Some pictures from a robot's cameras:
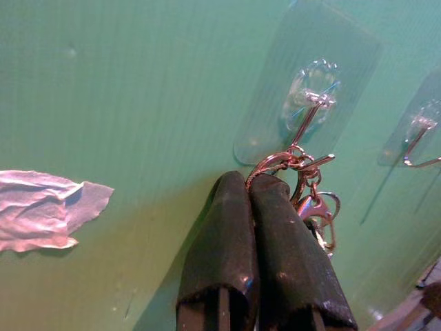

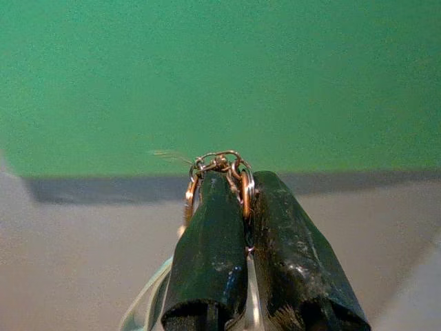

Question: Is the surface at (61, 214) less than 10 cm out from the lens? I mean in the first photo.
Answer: yep

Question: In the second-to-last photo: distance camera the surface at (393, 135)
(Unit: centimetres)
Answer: 16.2

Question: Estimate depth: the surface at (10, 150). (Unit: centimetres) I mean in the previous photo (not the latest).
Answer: 6.5

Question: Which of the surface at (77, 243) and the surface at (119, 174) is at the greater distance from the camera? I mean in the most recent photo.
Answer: surface at (77, 243)

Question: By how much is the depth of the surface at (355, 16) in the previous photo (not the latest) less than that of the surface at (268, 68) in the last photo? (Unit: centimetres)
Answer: 17.8

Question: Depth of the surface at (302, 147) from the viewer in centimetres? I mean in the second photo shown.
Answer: 32.5

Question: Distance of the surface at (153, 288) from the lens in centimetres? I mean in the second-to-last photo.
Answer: 11.5

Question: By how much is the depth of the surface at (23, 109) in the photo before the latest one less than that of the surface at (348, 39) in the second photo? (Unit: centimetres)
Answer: 20.4

